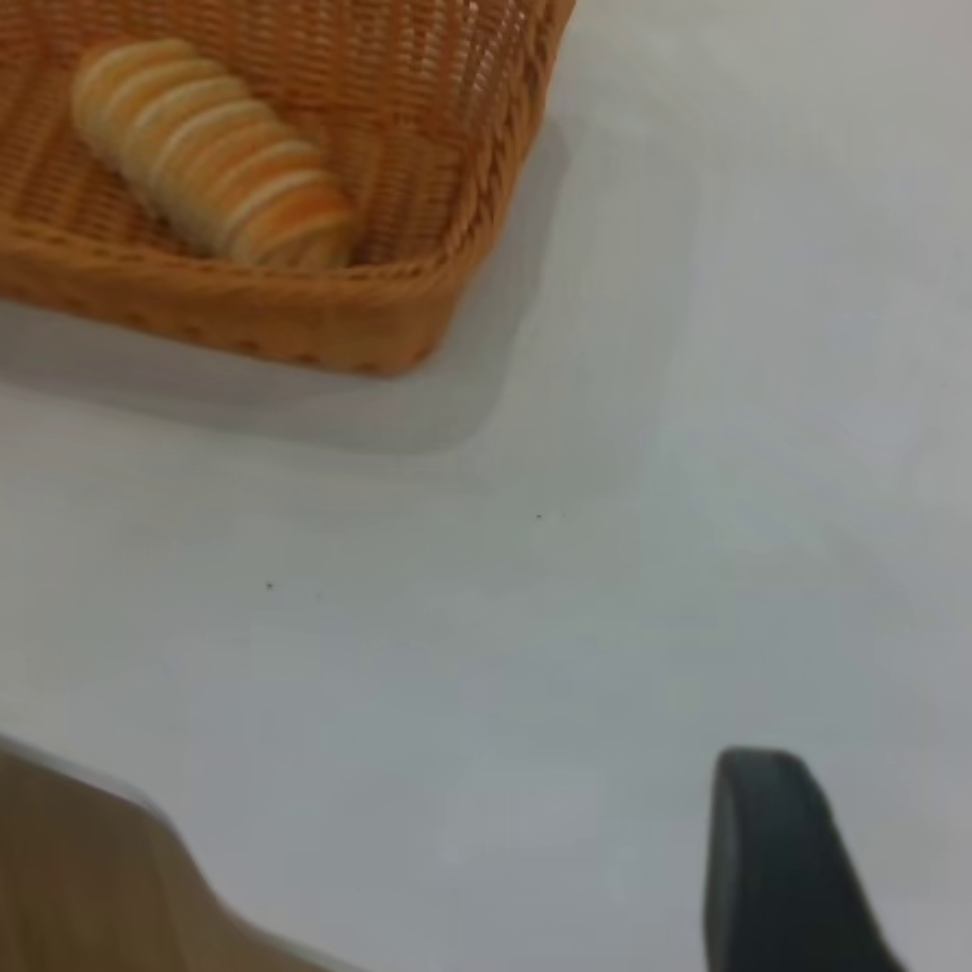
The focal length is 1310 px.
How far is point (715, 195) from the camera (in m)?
0.572
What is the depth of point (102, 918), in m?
1.279
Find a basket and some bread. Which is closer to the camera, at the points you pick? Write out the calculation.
Basket: pixel (289, 312), depth ≈ 45.0 cm
Bread: pixel (213, 150), depth ≈ 50.2 cm
Comparison: 45.0 < 50.2
Closer to the camera: basket
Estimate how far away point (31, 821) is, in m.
1.326
